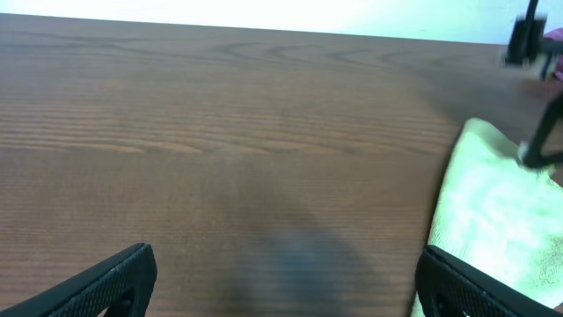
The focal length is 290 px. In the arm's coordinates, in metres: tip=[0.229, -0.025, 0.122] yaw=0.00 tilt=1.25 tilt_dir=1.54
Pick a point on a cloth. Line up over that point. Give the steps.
Cloth: pixel (497, 223)
Going straight down, the gripper lands: below the picture
Gap right in the picture ≈ 0.229 m
Gap up in the picture ≈ 0.116 m
Picture right, in the arm's axes = (cos(yaw), sin(yaw)) = (cos(0.00), sin(0.00)) = (1.000, 0.000)
Picture up, in the arm's axes = (-sin(yaw), cos(yaw)) = (0.000, 1.000)
Move = gap right · picture right + gap up · picture up = 0.229 · (1.000, 0.000) + 0.116 · (0.000, 1.000) = (0.229, 0.116) m
Goal = tip + move = (0.229, -0.025) + (0.229, 0.116) = (0.458, 0.091) m
Length of the move = √(0.229² + 0.116²) = 0.257 m
Lined up before the move (within 0.02 m)? 0.257 ≥ 0.02, so no
